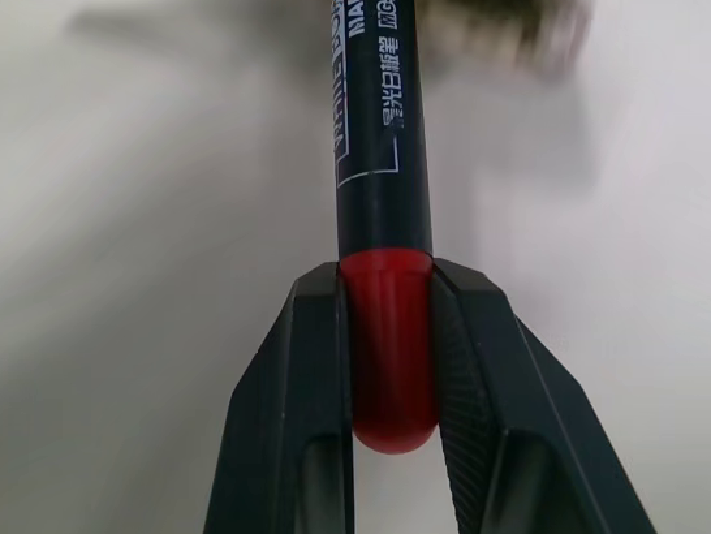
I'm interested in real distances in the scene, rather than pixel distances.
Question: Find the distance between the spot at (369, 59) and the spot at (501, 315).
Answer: 5.5cm.

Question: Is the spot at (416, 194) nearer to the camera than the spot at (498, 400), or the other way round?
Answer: The spot at (498, 400).

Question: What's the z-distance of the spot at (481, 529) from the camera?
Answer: 6.7cm.

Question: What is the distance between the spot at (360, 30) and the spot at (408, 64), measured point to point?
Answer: 1.1cm.

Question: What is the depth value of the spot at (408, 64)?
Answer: 9.9cm.

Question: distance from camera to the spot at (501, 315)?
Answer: 7.3cm.

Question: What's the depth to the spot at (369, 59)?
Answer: 9.6cm.

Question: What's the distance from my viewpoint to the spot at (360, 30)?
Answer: 9.8cm.

